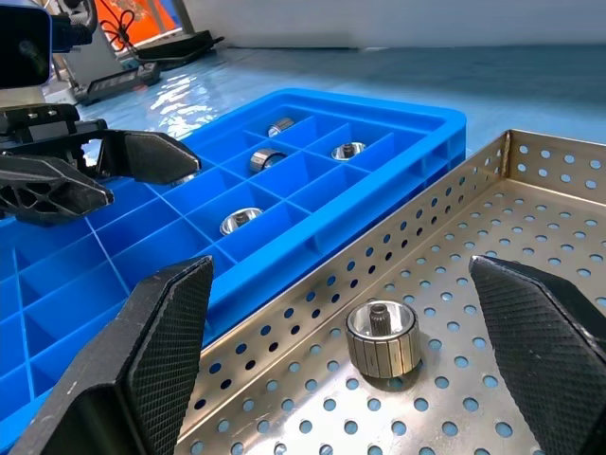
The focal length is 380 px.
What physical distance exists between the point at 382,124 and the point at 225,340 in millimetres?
216

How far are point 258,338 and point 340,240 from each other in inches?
2.74

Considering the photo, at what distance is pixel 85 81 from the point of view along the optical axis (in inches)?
36.51

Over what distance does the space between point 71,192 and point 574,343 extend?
0.172 m

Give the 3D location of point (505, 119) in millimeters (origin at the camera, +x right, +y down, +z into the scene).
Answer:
(205, -106, 358)

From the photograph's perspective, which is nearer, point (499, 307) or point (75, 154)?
point (499, 307)

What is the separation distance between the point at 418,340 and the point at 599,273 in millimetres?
111

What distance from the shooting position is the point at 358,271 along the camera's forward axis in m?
0.218

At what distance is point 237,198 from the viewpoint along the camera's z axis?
11.31 inches

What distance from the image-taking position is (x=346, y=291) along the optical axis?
21.7cm

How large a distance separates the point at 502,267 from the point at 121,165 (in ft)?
0.687

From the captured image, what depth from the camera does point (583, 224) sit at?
228 mm

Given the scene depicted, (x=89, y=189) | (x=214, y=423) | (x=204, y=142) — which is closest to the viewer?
(x=89, y=189)

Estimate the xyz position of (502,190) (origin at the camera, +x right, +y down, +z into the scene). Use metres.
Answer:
(0.153, -0.029, 0.272)

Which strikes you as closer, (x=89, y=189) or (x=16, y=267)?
(x=89, y=189)

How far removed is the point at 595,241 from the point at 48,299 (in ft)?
1.066

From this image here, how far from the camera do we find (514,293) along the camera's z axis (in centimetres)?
8.4

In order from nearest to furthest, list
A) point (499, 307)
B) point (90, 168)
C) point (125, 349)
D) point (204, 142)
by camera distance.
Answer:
point (125, 349)
point (499, 307)
point (90, 168)
point (204, 142)

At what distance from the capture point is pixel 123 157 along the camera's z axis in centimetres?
22.0

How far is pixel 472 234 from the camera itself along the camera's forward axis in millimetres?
243

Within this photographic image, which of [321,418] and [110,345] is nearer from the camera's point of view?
[110,345]

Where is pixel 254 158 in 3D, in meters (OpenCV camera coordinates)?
(-0.036, -0.063, 0.334)

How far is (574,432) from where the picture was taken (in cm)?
6.5
